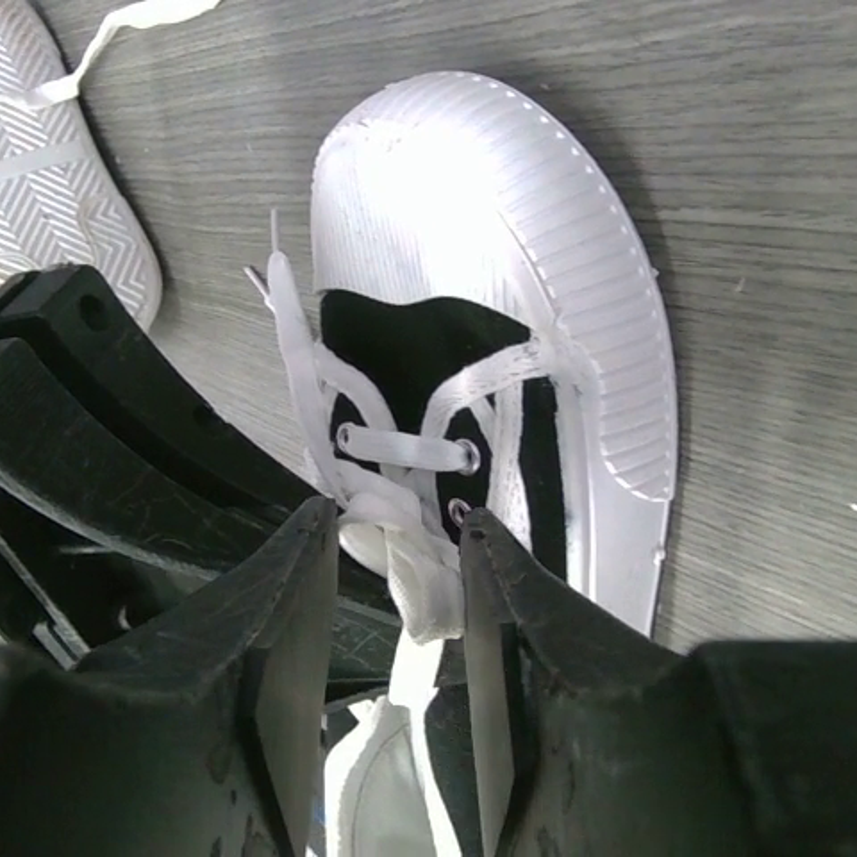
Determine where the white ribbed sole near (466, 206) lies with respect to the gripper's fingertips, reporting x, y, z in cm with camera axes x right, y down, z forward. 1.5, -6.4, 1.1
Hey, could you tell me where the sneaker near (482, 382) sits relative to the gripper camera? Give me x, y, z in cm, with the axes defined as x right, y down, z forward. 1.6, -1.1, 16.8
